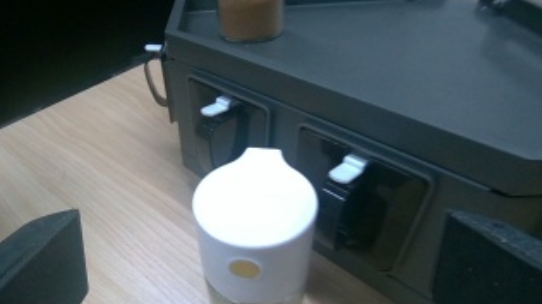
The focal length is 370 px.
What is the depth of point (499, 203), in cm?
18.5
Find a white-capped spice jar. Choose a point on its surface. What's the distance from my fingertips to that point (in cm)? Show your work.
Where the fingertips would meet: at (253, 219), depth ≈ 11.2 cm
White-capped spice jar: at (256, 249), depth ≈ 17.5 cm
Ahead = object depth - fingertip depth = 17.5 - 11.2 = 6.3 cm
Right of the fingertips ≈ 0.6 cm
Down from the fingertips ≈ 1.8 cm
Distance = √(ahead² + right² + down²) = √(6.3² + 0.6² + 1.8²) = 6.6 cm
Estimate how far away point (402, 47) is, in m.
0.313
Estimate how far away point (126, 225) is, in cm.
37.4
